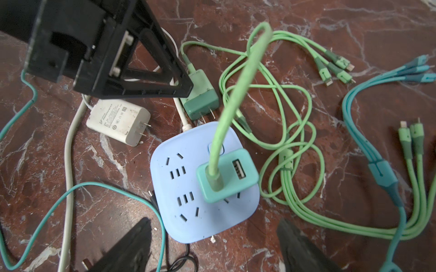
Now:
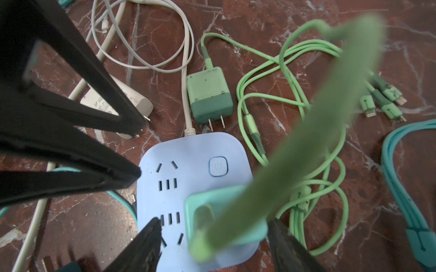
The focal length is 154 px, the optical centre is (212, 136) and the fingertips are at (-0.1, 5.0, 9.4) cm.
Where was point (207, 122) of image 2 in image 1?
[199, 117]
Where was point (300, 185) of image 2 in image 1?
[283, 149]
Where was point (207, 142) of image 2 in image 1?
[203, 131]
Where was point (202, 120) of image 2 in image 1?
[195, 116]
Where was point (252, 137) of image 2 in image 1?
[239, 121]
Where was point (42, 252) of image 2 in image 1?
[78, 259]
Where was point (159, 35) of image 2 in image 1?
[142, 52]
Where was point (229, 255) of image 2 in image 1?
[236, 213]
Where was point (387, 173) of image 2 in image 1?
[348, 126]
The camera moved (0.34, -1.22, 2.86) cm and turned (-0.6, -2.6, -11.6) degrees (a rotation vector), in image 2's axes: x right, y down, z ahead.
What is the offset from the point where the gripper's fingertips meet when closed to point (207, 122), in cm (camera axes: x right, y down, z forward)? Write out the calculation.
Match in image 1: (199, 117)
Lens distortion: small
Corrected for the turn = (199, 117) rotated by (0.6, 2.6, 11.6) degrees = (210, 114)
Shift in y = 114 − 122 = -8 px, too small to triangulate
Depth ≈ 16.5 cm
Right of the camera = (x − centre x) × depth / focal length = (207 − 212) × 16.5 / 154 = -0.5 cm
Down from the camera = (y − centre y) × depth / focal length = (122 − 136) × 16.5 / 154 = -1.5 cm
From the fingertips = (right, down, depth) − fingertips = (-0.5, -1.5, 16.5) − (-0.1, 5.0, 9.4) = (-0.4, -6.5, 7.1) cm
Is that point where the fingertips would close? no
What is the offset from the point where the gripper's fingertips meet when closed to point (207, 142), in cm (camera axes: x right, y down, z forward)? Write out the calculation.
Match in image 1: (203, 131)
Lens distortion: small, but non-square pixels can throw off triangulation
Depth ≈ 13.7 cm
Right of the camera = (x − centre x) × depth / focal length = (207 − 212) × 13.7 / 154 = -0.4 cm
Down from the camera = (y − centre y) × depth / focal length = (142 − 136) × 13.7 / 154 = 0.5 cm
From the fingertips = (right, down, depth) − fingertips = (-0.4, 0.5, 13.7) − (-0.1, 5.0, 9.4) = (-0.3, -4.5, 4.3) cm
Is that point where the fingertips would close? no
